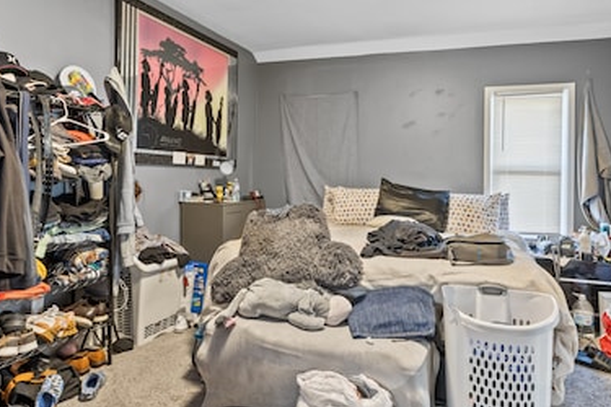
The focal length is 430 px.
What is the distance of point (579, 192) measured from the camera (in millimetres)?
3710

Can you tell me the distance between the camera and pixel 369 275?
7.55 feet

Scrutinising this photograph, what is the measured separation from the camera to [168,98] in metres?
3.42

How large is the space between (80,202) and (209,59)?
202 centimetres

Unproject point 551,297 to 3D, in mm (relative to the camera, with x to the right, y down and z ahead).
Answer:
(1091, 405, 1918)

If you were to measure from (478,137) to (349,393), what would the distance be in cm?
307

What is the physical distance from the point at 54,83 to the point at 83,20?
0.63m

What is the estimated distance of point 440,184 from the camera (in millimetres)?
4176

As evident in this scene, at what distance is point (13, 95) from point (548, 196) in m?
4.03

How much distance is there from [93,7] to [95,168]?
1.19m

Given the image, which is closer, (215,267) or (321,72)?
(215,267)

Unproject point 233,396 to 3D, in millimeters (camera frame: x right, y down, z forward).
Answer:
(-319, 863, 2058)

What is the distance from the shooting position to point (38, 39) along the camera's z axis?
2424mm

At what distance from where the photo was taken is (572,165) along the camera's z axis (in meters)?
3.74

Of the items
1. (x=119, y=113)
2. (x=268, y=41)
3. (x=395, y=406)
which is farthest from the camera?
(x=268, y=41)

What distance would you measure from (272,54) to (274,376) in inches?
141

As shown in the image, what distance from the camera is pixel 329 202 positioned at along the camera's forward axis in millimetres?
4037

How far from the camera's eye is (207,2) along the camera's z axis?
327 cm

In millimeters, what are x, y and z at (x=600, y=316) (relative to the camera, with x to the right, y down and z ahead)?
(1976, 743, 2903)

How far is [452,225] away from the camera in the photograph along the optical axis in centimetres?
352

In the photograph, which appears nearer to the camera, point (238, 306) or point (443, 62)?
point (238, 306)

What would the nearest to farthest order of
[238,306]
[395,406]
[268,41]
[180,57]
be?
1. [395,406]
2. [238,306]
3. [180,57]
4. [268,41]

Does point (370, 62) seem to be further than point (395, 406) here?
Yes
